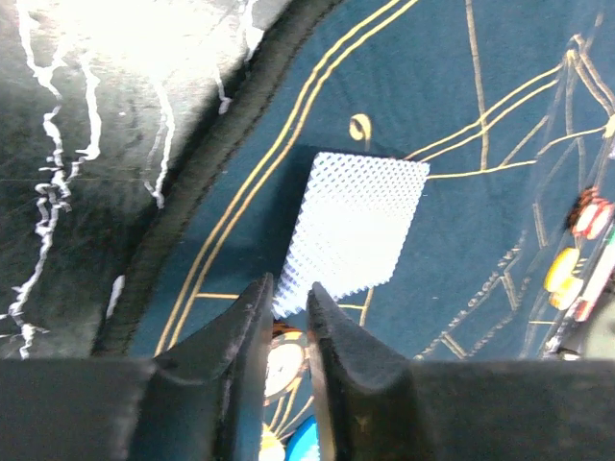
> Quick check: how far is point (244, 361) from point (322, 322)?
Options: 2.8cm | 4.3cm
2.8cm
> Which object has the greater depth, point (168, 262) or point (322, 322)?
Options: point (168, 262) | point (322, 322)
point (168, 262)
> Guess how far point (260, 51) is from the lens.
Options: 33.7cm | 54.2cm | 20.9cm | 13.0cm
13.0cm
